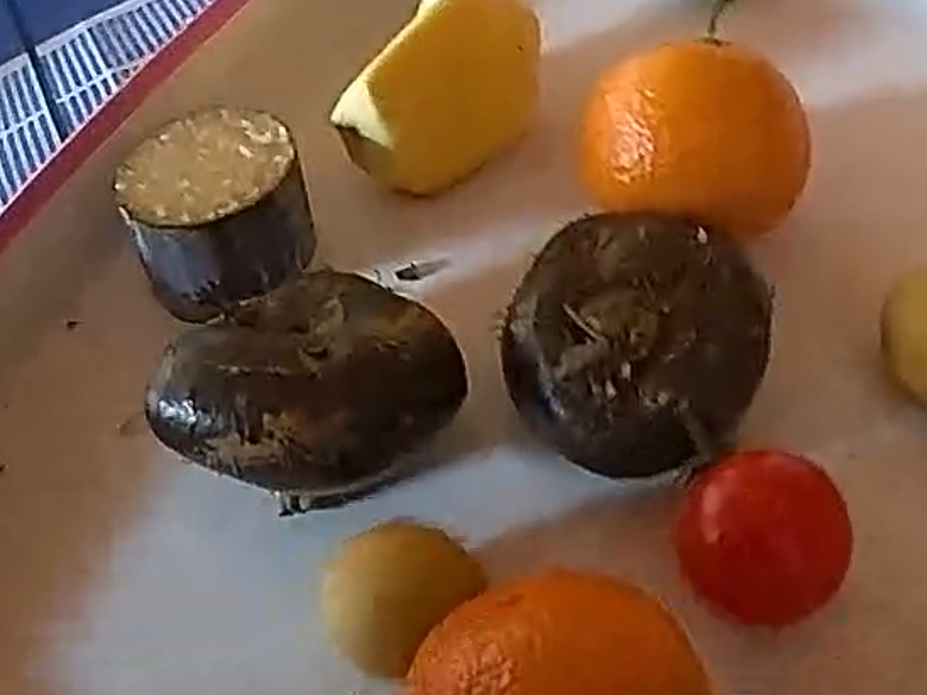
Q1. To make the yellow fruit wedge bump the red tomato at pixel (x=760, y=535) by a sideways shove, should the shove go leftward or rightward, as the camera sees it?
[A] rightward [B] leftward
A1. [A] rightward

Q2. Reading the image from right to left, which do you come to first, the red tomato at pixel (x=760, y=535) or the yellow fruit wedge?
[A] the red tomato [B] the yellow fruit wedge
A2. [A] the red tomato

